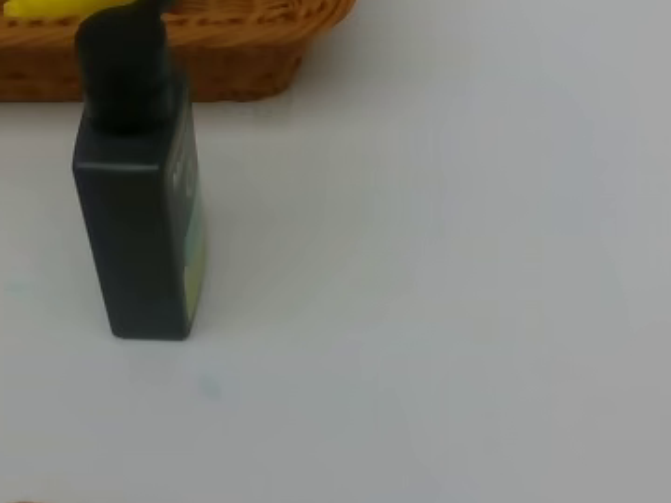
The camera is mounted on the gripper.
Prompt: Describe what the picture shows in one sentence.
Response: A dark bottle with a black cap is on a plain white surface, near a brown woven basket holding something yellow.

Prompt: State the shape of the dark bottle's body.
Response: The bottle's body is a tall rectangular box shape with flat sides.

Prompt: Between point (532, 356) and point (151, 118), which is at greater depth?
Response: point (532, 356)

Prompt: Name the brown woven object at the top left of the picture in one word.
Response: Basket

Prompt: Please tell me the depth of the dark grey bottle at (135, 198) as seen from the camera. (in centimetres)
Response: 38.3 centimeters

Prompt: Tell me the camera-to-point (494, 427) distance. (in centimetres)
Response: 43.7 centimeters

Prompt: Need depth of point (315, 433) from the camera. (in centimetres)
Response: 43.4 centimeters

